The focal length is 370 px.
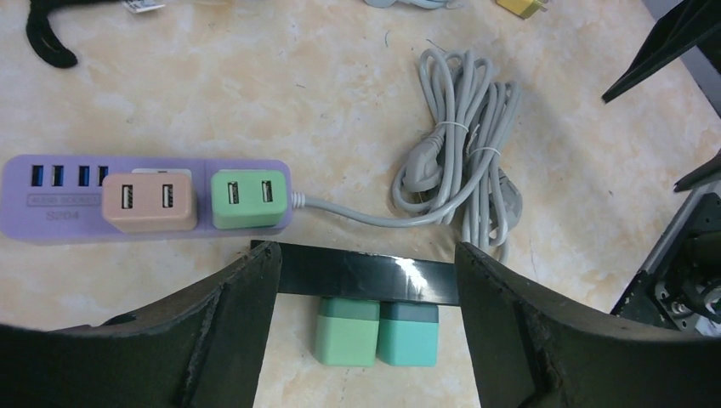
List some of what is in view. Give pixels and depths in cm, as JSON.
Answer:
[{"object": "green plug", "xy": [248, 198], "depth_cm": 19.9}, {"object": "peach plug", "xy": [149, 203], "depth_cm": 18.3}, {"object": "purple strip", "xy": [52, 200], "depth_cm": 20.5}]

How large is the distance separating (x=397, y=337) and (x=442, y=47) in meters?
0.282

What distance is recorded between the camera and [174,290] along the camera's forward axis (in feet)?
0.805

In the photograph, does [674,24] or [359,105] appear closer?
[674,24]

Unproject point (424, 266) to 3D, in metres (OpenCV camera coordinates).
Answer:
(0.041, 0.044, 0.260)

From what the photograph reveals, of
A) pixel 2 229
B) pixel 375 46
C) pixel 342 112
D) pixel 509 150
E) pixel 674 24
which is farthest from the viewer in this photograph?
pixel 509 150

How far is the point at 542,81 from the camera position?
41.5 cm

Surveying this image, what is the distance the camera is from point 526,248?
359 millimetres

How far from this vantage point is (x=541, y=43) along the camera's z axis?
427 mm

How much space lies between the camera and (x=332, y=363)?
0.248 m

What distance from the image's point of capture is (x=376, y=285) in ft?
0.803

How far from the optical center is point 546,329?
0.241ft

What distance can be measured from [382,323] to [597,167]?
0.321 meters

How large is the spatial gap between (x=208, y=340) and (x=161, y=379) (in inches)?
0.72

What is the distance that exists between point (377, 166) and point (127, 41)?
0.687 feet

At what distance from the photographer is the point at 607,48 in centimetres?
47.2

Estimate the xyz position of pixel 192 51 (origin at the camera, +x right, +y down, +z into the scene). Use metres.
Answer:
(-0.134, -0.117, 0.280)
